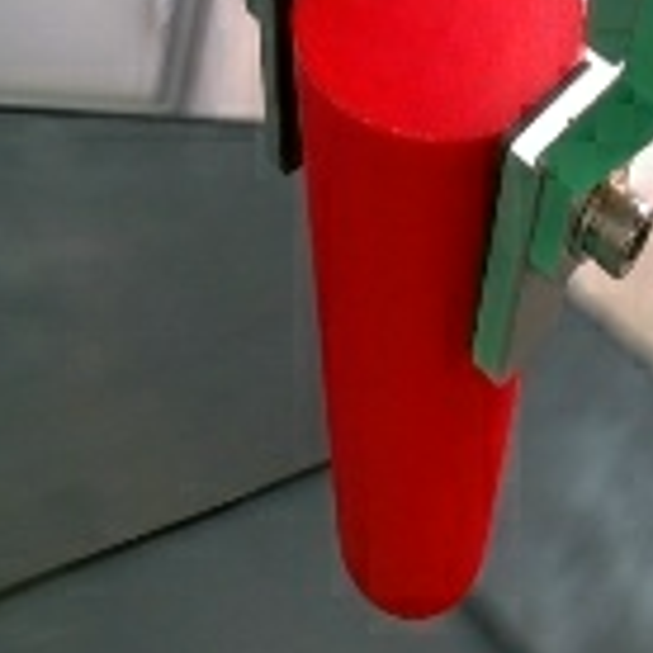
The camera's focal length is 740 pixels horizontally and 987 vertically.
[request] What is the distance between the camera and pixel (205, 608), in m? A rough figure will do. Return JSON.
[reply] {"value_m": 0.47}
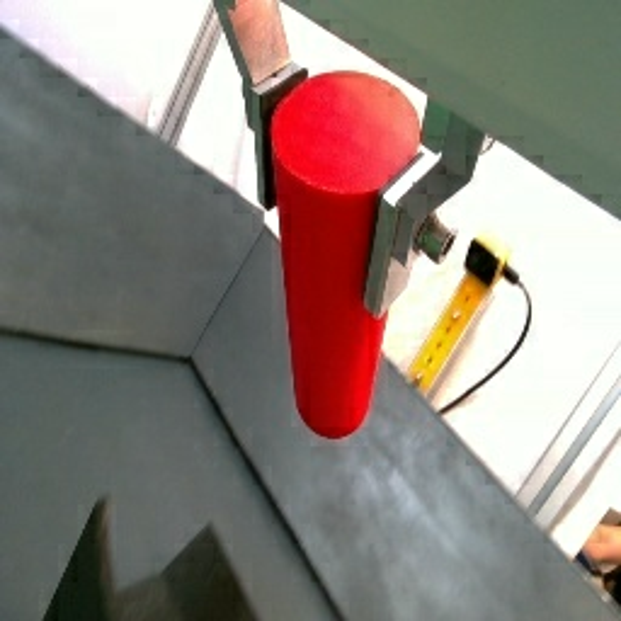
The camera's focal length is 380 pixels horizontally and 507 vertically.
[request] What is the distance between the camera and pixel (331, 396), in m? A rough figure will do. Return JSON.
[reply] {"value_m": 0.18}
